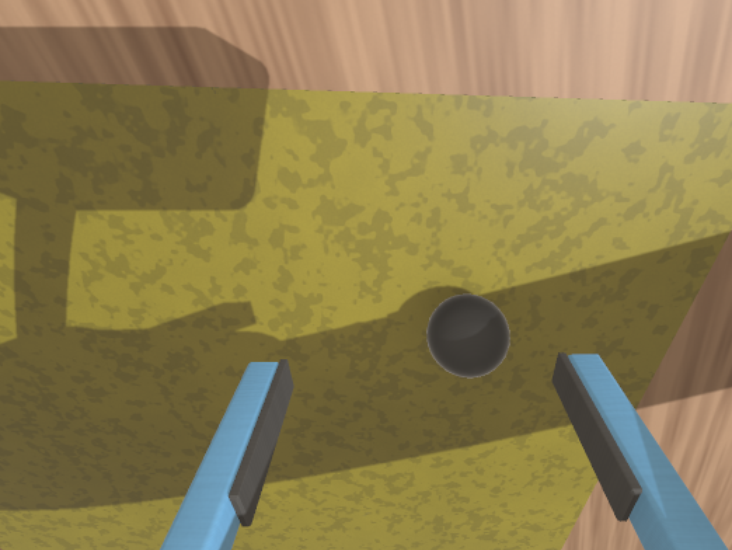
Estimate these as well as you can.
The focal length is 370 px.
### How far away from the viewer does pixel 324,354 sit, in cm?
15.5 cm from the camera.

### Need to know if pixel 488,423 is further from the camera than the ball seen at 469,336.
yes

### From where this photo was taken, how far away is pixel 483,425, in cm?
Approximately 17.4 cm.

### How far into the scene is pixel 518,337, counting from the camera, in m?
It's 0.144 m away.

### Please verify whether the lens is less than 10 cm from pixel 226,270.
no

